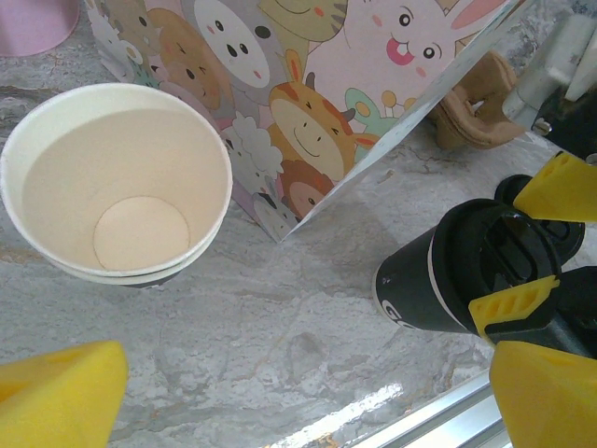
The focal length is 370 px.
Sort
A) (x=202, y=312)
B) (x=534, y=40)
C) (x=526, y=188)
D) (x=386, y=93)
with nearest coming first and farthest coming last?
(x=386, y=93) < (x=526, y=188) < (x=202, y=312) < (x=534, y=40)

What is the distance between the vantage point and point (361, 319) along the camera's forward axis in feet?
0.994

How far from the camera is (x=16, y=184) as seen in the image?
0.470 feet

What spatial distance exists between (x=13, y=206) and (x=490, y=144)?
1.173 ft

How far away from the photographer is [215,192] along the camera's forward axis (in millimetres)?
184

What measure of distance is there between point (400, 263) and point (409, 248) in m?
0.012

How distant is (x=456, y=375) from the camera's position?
0.315 meters

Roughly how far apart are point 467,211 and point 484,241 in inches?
1.00

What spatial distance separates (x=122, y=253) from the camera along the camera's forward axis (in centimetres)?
24.0

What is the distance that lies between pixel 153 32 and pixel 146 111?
0.077 m

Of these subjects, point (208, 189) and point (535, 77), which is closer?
point (535, 77)

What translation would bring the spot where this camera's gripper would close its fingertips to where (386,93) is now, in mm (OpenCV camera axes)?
(31, -85, 47)

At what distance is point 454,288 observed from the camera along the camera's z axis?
20.7 cm

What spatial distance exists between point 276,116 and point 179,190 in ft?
0.284

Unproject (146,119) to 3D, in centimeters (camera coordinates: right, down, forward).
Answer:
(-7.7, -5.2, 18.0)

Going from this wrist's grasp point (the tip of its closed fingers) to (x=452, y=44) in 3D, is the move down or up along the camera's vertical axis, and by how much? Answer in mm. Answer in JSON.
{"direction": "up", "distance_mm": 91}

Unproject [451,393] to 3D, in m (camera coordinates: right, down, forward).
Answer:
(0.126, 0.143, 0.308)

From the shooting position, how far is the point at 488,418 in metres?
0.313

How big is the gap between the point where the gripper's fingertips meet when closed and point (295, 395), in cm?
19.7

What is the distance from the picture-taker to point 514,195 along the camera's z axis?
380mm

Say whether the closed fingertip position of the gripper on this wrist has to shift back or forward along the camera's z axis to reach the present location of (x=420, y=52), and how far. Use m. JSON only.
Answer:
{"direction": "forward", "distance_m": 0.028}

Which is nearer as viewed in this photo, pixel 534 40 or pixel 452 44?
pixel 452 44

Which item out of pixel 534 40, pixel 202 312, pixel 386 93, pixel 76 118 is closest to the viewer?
pixel 386 93

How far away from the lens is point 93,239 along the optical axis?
23.5cm

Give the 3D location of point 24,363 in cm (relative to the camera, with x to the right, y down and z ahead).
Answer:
(-5.9, 2.9, 7.7)

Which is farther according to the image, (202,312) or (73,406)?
(202,312)

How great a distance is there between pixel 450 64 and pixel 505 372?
0.307ft
